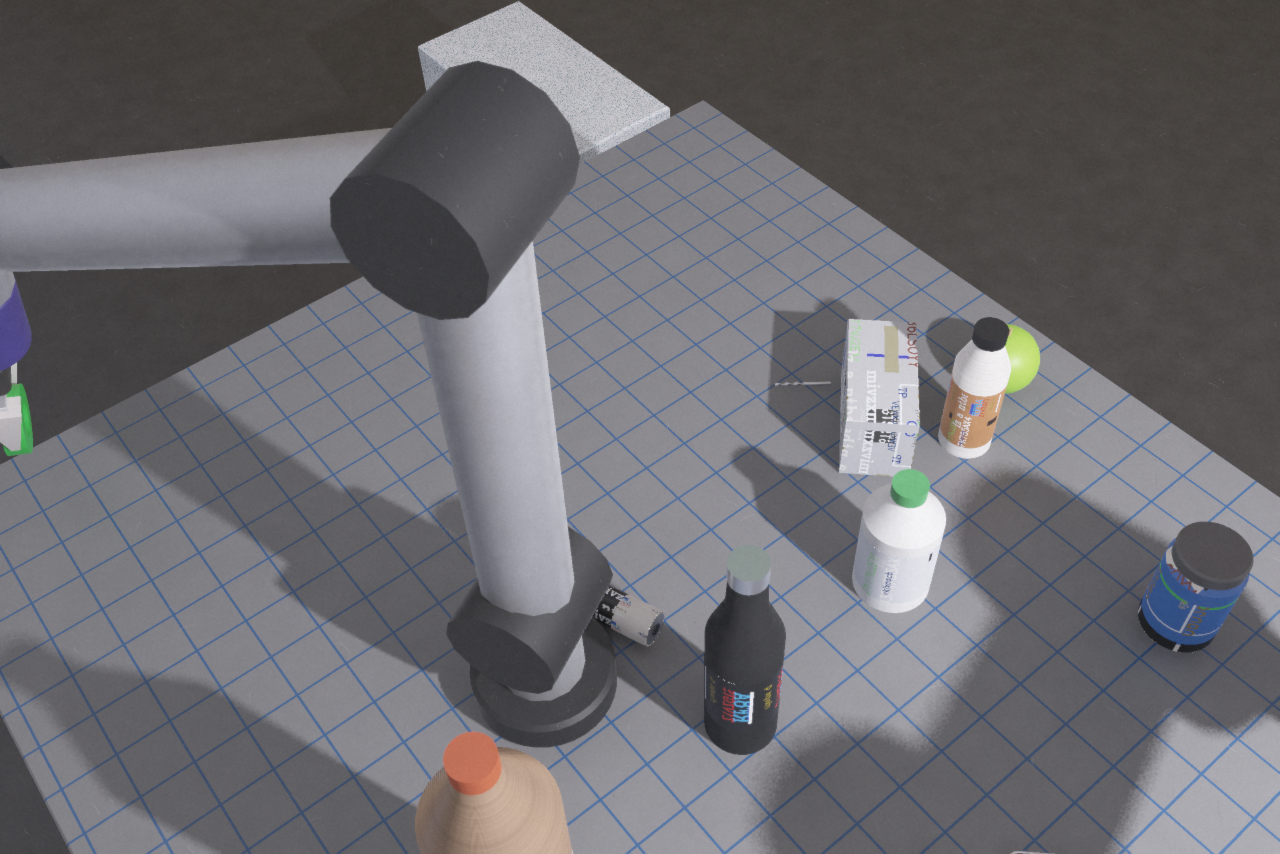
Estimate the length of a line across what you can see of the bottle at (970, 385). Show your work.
True size: about 4.8 cm
Edges: (950, 380), (1003, 394)
Size in the image = sqrt((1003 - 950)^2 + (394 - 380)^2) = 55 px
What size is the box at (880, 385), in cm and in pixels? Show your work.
True size: about 14.9 cm
Edges: (878, 475), (882, 321)
Size in the image = sqrt((882 - 878)^2 + (475 - 321)^2) = 154 px
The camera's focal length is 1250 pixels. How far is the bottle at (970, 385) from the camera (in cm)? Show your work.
Depth = focal length * true size / size in the image = 1250 * 4.8 / 55 = 109.1 cm
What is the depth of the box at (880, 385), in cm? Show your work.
Depth = focal length * true size / size in the image = 1250 * 14.9 / 154 = 120.9 cm
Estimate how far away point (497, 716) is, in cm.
100.3
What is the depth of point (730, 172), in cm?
148.7
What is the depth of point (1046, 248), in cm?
258.7
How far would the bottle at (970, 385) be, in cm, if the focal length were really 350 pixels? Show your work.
Depth = focal length * true size / size in the image = 350 * 4.8 / 55 = 30.5 cm
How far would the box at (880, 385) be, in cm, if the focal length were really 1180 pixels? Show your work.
Depth = focal length * true size / size in the image = 1180 * 14.9 / 154 = 114.2 cm
